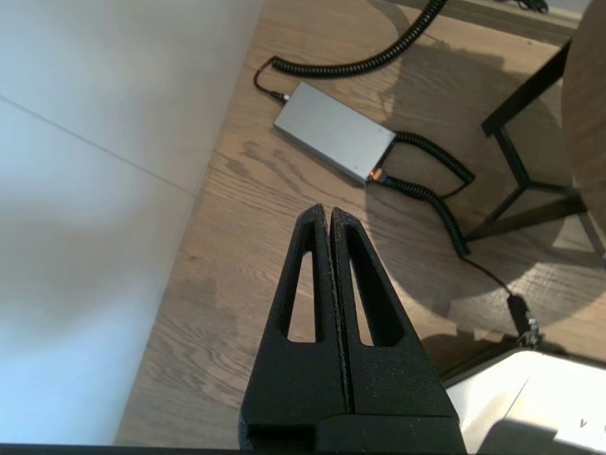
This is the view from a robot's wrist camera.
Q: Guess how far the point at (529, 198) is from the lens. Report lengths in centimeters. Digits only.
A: 79.6
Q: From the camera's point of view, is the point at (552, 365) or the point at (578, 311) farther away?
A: point at (578, 311)
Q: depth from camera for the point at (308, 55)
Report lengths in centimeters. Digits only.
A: 85.5
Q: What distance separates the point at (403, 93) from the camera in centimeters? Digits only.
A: 83.9
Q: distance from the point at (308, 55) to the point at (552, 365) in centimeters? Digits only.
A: 69.8
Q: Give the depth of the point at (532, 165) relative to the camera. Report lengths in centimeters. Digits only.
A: 80.5
